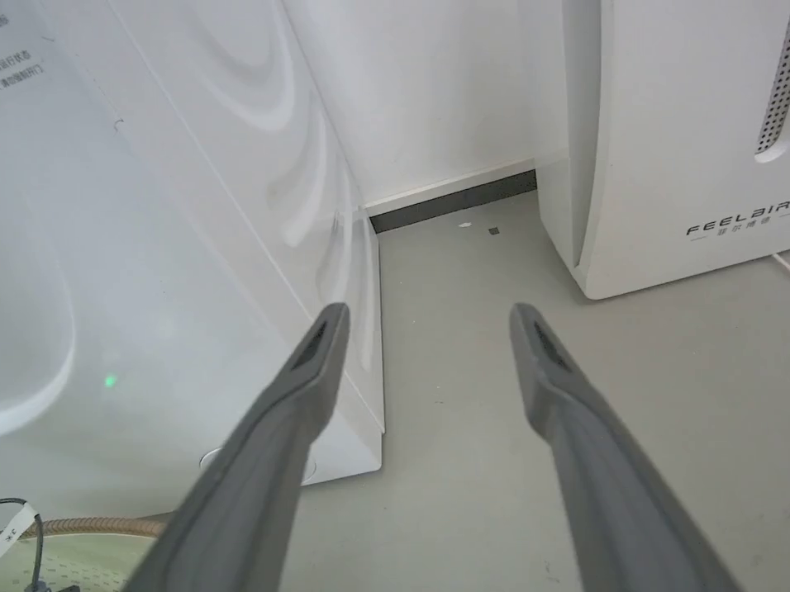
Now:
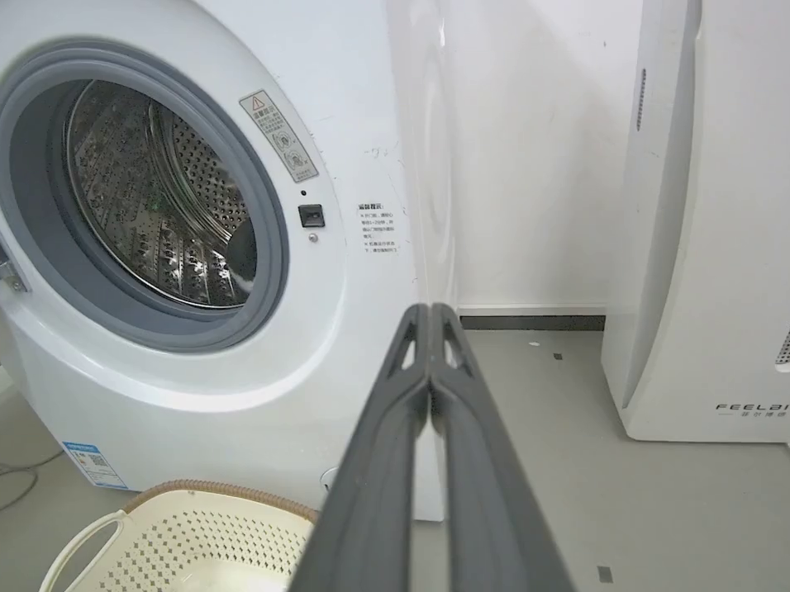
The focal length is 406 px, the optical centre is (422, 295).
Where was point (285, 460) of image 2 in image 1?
[139, 464]
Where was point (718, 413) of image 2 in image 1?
[690, 239]
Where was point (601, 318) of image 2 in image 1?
[531, 174]
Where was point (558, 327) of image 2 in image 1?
[488, 198]
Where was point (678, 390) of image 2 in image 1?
[637, 225]
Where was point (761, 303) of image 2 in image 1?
[730, 62]
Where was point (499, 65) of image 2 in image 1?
out of view
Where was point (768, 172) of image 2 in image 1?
out of view
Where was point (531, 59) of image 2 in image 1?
out of view
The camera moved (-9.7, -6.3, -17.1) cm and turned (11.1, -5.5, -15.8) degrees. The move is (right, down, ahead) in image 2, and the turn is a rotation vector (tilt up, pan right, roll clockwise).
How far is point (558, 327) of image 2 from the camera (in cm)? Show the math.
Match in image 1: (488, 198)
Lens distortion: small
With the camera's turn undone = (488, 198) rotated by (-11.1, 5.5, 15.8) degrees = (540, 303)
Disparity in y = 303 - 327 = -24 px
Pixels from centre = 303 - 295 = 8 px
Depth = (focal length × move down - pixels from centre × move ahead) / disparity = (406 × (-6.3) - 8 × (-17.1)) / (-24) = (-2557.8 - (-136.8)) / (-24) = -2421 / (-24) = 100.9 cm
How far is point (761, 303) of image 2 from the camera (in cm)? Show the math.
Match in image 1: (730, 62)
Lens distortion: too large to triangulate
Depth by eye ≈ 51.1 cm
